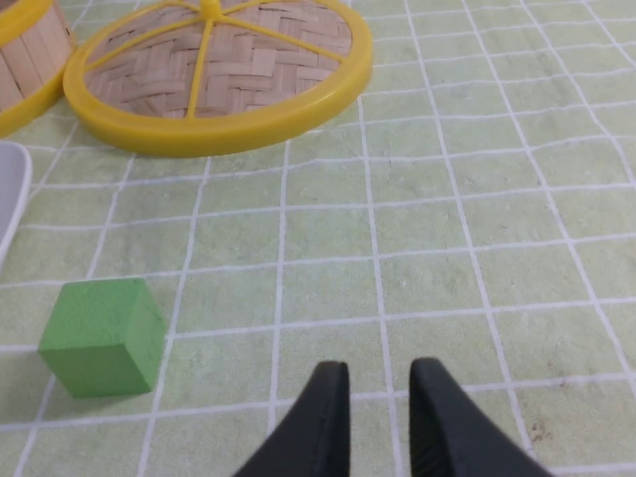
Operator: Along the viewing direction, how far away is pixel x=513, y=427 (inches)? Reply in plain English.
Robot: Relative to the camera, pixel x=513, y=427 sits at a depth of 8.9 inches.
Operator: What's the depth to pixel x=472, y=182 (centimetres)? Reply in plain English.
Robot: The camera sees pixel x=472, y=182 at a depth of 33.8 centimetres.
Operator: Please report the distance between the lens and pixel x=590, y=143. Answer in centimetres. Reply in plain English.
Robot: Pixel x=590, y=143 sits 35.4 centimetres from the camera.
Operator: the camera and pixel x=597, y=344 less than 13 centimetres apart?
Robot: No.
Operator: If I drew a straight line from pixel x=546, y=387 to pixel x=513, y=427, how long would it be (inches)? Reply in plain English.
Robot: Pixel x=546, y=387 and pixel x=513, y=427 sit about 0.9 inches from each other.
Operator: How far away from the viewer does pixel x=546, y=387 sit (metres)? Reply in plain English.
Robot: In camera coordinates, pixel x=546, y=387 has a depth of 0.238 metres.
